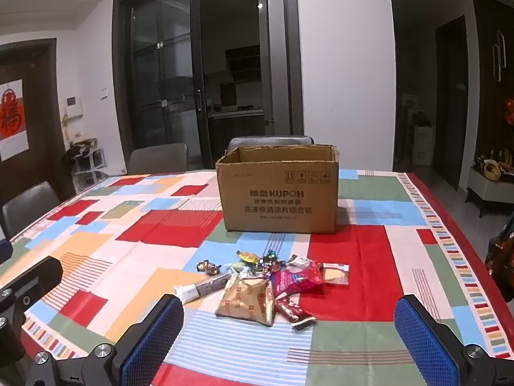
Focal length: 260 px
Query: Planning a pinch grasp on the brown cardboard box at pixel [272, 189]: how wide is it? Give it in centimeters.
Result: 22.7 cm
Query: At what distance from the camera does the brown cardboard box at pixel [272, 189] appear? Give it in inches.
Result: 18.8 in
